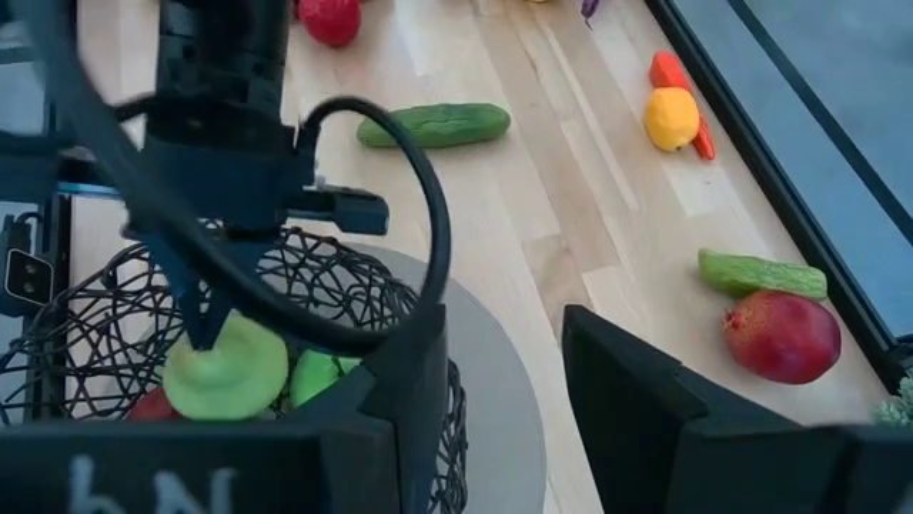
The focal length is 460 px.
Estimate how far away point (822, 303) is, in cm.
45.7
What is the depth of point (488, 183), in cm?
49.9
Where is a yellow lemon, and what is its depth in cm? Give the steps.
Pixel: (671, 116)
Endpoints: (671, 87), (671, 150)
Size in pixels = 150 − 87 = 63 px
Physical size ≈ 7.1 cm
Depth = focal length × physical size / size in pixels = 460 × 7.1 / 63 = 51.8 cm
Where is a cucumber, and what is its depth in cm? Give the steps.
Pixel: (736, 273)
Endpoints: (699, 269), (826, 290)
Size in pixels = √((826 − 699)² + (290 − 269)²) = 129 px
Physical size ≈ 11.7 cm
Depth = focal length × physical size / size in pixels = 460 × 11.7 / 129 = 41.7 cm
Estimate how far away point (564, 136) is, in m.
0.530
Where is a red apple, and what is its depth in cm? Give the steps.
Pixel: (781, 330)
Endpoints: (771, 378), (792, 294)
Size in pixels = √((792 − 771)² + (378 − 294)²) = 87 px
Physical size ≈ 7.4 cm
Depth = focal length × physical size / size in pixels = 460 × 7.4 / 87 = 39.1 cm
